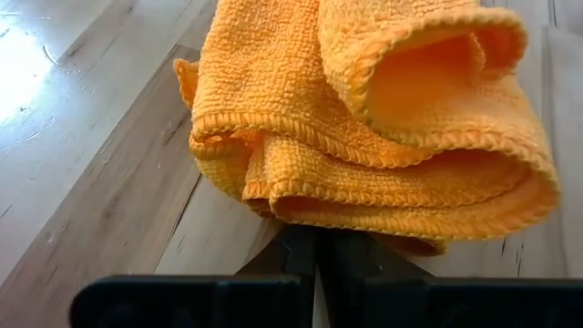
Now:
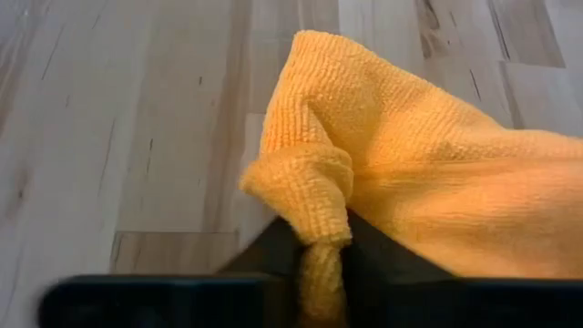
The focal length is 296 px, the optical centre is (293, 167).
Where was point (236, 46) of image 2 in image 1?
out of view
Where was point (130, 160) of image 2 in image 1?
[198, 16]
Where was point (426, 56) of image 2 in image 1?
hidden
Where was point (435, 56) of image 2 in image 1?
hidden
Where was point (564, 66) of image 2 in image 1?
out of view
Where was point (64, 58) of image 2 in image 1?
out of view
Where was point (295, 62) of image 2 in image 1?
out of view
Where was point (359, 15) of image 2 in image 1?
out of view
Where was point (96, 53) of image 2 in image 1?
out of view
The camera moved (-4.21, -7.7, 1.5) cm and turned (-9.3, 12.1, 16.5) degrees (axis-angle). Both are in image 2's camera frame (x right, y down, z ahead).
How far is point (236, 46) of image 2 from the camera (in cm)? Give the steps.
Match in image 1: out of view, so can't triangulate
Depth ≈ 13.1 cm
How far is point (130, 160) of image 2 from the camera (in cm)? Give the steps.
Match in image 1: (198, 16)
Lens distortion: small
Corrected for the turn = (198, 16) rotated by (9.3, -12.1, -16.5) degrees = (50, -21)
Disparity in y = -21 − 160 = -181 px
Pixels from centre = -21 − 167 = -188 px
Depth = (focal length × move down − pixels from centre × move ahead) / disparity = (296 × (-7.7) − (-188) × 1.5) / (-181) = (-2279.2 − (-282)) / (-181) = -1997.2 / (-181) = 11.0 cm
